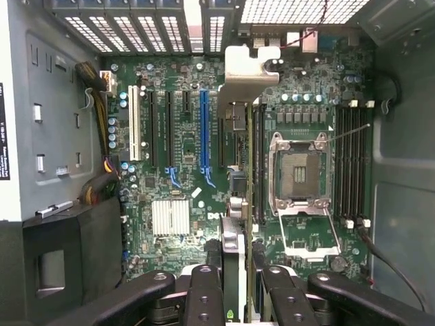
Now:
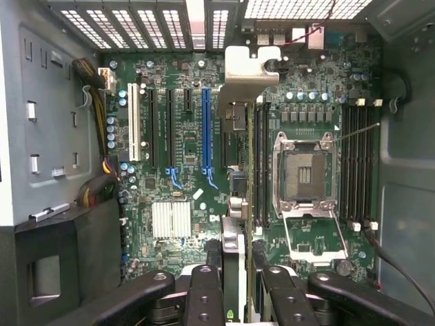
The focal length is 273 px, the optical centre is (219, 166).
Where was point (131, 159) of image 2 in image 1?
[131, 159]
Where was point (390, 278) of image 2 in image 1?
[382, 273]
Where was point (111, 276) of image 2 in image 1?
[112, 272]
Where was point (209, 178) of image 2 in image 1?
[207, 177]
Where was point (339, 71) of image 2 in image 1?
[333, 73]
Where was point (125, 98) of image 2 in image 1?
[126, 99]
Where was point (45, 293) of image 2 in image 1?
[50, 285]
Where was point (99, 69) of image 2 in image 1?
[101, 72]
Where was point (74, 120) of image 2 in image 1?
[77, 121]
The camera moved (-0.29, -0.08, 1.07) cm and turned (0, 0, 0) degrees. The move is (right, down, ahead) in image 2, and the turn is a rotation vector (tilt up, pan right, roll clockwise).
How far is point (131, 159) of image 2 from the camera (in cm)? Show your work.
Match in image 1: (131, 159)
Lens distortion: small
With the camera's turn undone = (131, 159) rotated by (0, 0, 0) degrees = (131, 159)
Parallax in x = 131 − 131 = 0 px, too small to triangulate
Depth ≈ 30.3 cm
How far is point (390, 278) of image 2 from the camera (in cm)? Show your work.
Match in image 1: (382, 273)
Lens distortion: small
With the camera's turn undone = (382, 273) rotated by (0, 0, 0) degrees = (382, 273)
Parallax in x = 382 − 390 = -8 px, too small to triangulate
Depth ≈ 30.8 cm
